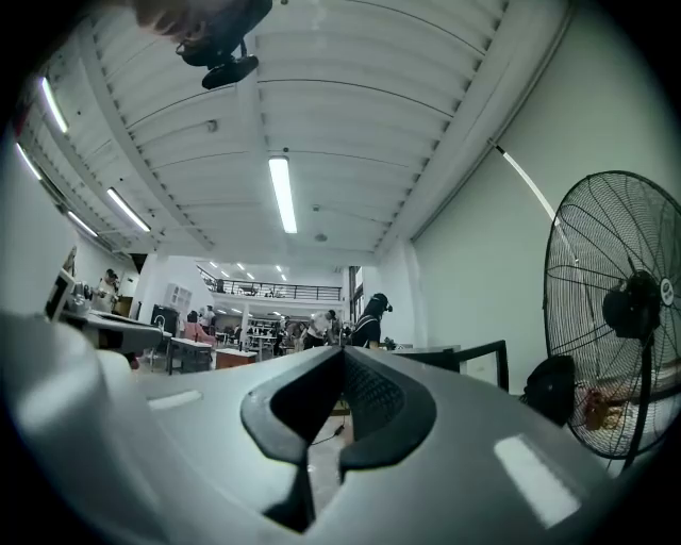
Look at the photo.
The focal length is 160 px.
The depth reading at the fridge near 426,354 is 0.60 metres.
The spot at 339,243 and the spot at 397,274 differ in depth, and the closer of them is the spot at 397,274.
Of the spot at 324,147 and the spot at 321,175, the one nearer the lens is the spot at 324,147.
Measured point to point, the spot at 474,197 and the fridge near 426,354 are 1.57 metres apart.
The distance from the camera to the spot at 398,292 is 2.42 metres.
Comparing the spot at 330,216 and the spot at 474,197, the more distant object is the spot at 330,216.
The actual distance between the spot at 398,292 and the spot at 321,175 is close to 1.97 metres.
